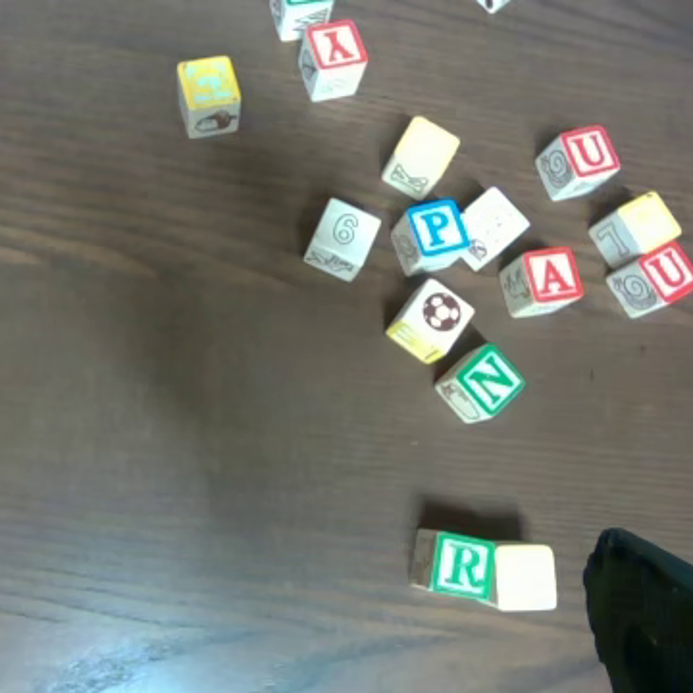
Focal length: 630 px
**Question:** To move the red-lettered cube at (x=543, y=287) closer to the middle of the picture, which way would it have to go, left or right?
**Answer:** left

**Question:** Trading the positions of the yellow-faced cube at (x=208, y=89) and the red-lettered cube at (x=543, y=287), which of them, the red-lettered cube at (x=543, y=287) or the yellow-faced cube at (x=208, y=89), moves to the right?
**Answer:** the yellow-faced cube

